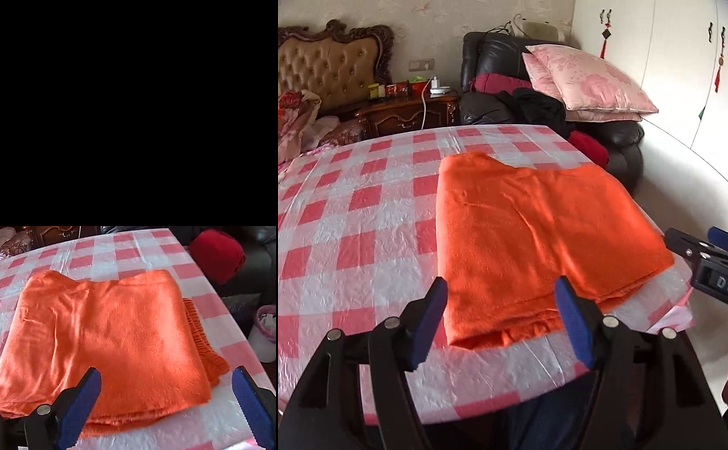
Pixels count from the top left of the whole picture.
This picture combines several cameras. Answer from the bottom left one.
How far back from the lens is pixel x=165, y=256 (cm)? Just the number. 41.3
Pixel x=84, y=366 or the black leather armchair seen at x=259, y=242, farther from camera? black leather armchair seen at x=259, y=242
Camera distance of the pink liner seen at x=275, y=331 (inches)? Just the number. 28.1
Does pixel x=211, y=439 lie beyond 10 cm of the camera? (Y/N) Y
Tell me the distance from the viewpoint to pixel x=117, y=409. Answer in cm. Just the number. 17.4
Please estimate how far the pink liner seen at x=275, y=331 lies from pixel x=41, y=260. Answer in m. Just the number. 0.926
